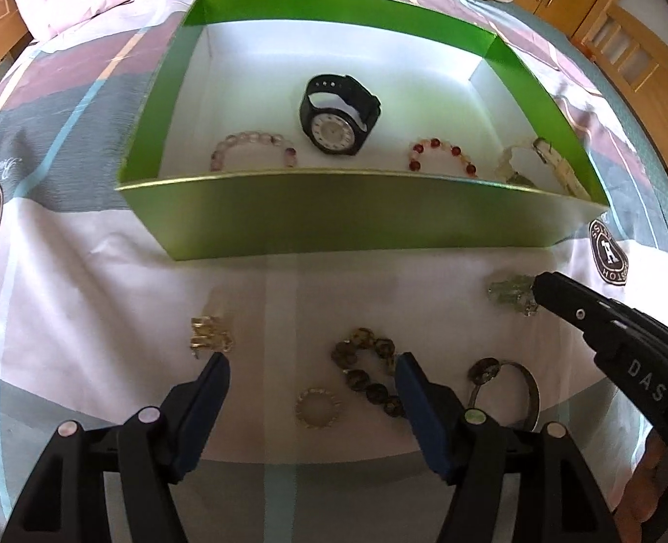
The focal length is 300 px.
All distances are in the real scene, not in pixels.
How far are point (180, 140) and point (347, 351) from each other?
152 millimetres

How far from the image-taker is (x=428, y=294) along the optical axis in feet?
0.55

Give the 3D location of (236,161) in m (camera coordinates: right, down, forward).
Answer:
(-0.059, -0.069, 0.172)

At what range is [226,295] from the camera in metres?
0.14

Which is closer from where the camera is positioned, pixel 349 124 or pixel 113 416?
pixel 113 416

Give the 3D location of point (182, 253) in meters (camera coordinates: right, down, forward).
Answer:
(-0.077, -0.010, 0.139)

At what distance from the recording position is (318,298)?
154 mm

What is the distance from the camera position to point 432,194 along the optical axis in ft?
0.38

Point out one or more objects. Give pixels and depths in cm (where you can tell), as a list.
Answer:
- red bead bracelet (440, 154)
- charm (512, 388): 15.9 cm
- pink bead bracelet (252, 146)
- dark bead bracelet (367, 369)
- silver-green pendant (512, 293): 17.3 cm
- green box (340, 212): 12.3 cm

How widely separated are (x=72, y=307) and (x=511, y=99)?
14.83 inches

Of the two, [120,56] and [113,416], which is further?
[120,56]

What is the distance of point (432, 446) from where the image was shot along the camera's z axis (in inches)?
2.89

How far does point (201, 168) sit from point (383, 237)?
0.383 ft

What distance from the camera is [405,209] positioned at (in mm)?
126

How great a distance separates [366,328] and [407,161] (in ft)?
0.39

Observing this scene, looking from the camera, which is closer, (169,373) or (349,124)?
(169,373)

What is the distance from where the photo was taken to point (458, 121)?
228 mm

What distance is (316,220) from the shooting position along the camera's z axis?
0.417 ft
